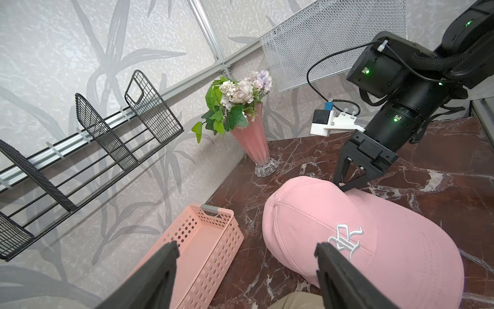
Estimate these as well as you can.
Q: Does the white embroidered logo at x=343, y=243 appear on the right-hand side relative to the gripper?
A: yes
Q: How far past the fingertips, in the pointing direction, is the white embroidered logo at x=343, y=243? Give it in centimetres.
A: roughly 8.0 cm
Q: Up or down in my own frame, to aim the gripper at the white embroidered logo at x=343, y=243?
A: down
